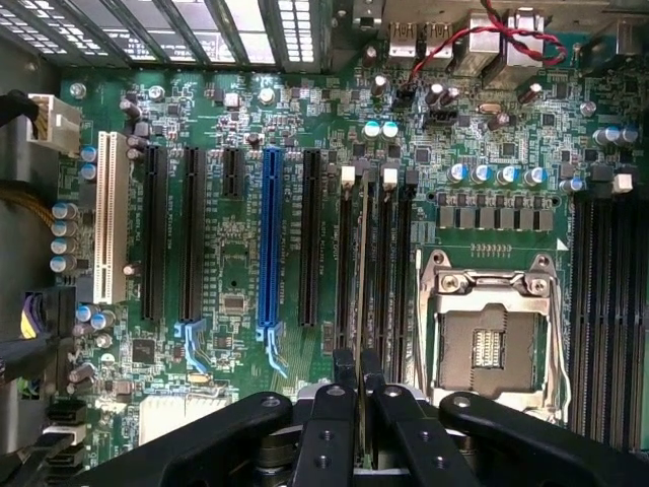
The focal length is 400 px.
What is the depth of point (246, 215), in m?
0.210
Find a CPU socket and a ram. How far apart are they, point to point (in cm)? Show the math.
CPU socket: at (487, 336), depth ~ 20.8 cm
Ram: at (363, 275), depth ~ 20.4 cm
Difference across the image ~ 7.3 cm
Depth difference = 20.8 - 20.4 = 0.4 cm
Distance = sqrt(difference across the image**2 + depth difference**2) = sqrt(7.3**2 + 0.4**2) = 7.3 cm
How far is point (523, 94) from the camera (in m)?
0.205
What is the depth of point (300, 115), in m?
0.210
